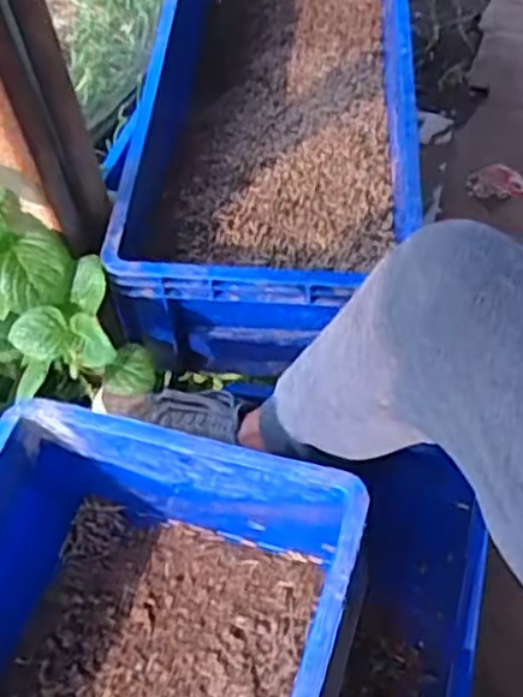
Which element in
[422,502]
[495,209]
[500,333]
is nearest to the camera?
[500,333]

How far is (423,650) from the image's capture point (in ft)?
3.002

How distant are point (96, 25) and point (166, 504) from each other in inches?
41.28

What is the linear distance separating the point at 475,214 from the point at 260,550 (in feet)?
2.543

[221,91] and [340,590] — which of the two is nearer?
[340,590]

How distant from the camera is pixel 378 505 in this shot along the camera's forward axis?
38.43 inches

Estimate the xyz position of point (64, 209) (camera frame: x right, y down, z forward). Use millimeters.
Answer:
(-201, -142, 804)

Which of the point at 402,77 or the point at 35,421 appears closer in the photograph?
the point at 35,421

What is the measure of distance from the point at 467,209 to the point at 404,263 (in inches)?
36.17

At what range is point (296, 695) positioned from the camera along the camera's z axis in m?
0.561

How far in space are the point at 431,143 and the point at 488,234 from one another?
1.083m

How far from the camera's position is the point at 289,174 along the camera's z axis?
1.014 meters

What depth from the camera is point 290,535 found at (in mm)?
769

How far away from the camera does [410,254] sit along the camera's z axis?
0.463 metres

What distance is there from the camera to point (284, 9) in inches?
51.39

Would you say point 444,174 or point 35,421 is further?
point 444,174

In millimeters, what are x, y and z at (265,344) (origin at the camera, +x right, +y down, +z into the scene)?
(5, -5, 910)

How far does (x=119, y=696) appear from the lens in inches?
29.01

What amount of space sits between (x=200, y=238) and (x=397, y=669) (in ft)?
1.815

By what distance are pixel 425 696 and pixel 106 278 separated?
588 millimetres

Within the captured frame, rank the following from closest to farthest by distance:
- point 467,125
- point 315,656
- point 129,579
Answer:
point 315,656
point 129,579
point 467,125

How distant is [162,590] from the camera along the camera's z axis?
31.07 inches

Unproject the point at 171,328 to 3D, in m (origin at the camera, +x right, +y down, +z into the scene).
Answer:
(-0.101, -0.023, 0.887)
